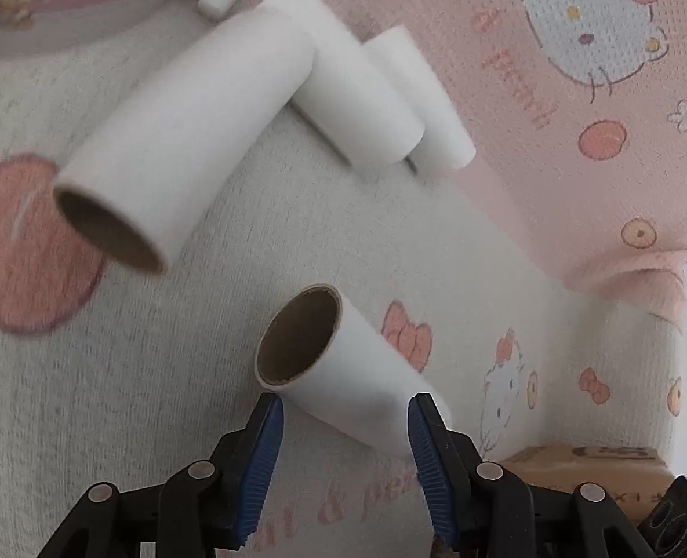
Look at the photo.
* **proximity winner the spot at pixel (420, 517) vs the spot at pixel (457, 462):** spot at pixel (457, 462)
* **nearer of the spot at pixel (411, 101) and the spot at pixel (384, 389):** spot at pixel (384, 389)
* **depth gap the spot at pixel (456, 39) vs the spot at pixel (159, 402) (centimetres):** 11.3
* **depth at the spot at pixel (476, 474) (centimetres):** 7.0
